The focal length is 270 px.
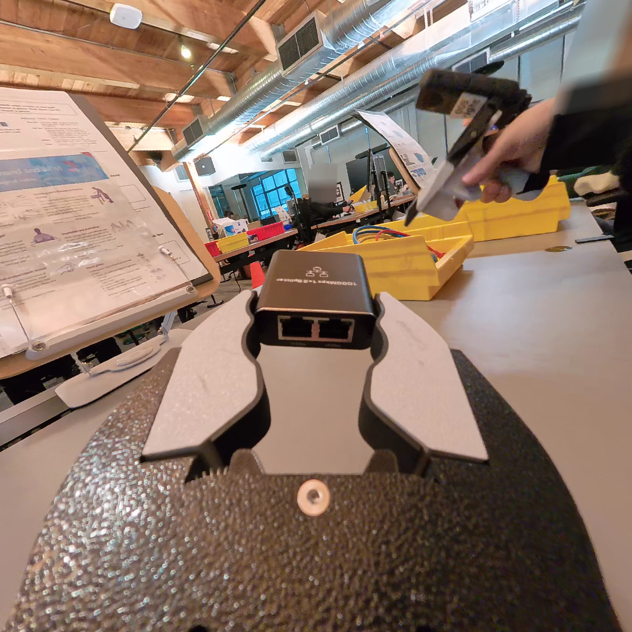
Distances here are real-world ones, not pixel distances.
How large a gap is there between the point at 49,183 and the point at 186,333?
313mm

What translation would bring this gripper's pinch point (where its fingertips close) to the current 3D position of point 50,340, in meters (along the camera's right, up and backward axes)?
(-0.320, -0.040, -0.177)

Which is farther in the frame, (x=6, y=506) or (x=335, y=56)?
(x=335, y=56)

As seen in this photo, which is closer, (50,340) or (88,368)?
(50,340)

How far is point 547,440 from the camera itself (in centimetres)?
16.7

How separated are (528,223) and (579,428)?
1.947 feet

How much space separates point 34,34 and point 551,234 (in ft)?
16.986

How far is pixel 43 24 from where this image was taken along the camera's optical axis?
2868 mm

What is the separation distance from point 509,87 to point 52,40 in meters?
5.088

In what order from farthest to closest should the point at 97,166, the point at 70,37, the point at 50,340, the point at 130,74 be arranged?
1. the point at 130,74
2. the point at 70,37
3. the point at 97,166
4. the point at 50,340

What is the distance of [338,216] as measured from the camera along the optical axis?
3.773 metres

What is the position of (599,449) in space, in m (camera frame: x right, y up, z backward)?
(0.166, -0.078, -0.155)

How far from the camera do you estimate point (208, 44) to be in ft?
12.424

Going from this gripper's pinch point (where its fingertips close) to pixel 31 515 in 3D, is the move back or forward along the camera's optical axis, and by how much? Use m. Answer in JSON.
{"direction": "forward", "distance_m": 0.078}

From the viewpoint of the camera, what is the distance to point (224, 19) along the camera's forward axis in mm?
3279

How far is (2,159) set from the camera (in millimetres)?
379

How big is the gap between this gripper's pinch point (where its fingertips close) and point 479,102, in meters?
0.364

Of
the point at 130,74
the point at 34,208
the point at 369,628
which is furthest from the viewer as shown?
the point at 130,74

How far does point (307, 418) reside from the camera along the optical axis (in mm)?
240

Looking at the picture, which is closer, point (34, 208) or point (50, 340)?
point (50, 340)

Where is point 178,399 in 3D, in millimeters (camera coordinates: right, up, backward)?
(-37, -23, -72)

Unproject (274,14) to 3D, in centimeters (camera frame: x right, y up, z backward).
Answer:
(-57.3, 410.9, -361.9)

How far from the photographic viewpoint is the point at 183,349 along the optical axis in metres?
0.089

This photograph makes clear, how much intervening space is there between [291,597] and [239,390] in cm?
4.5

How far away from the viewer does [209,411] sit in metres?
0.069

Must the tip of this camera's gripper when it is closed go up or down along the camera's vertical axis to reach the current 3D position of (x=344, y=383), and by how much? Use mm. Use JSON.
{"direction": "down", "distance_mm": 80}

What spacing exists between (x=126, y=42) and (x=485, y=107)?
5.274 metres
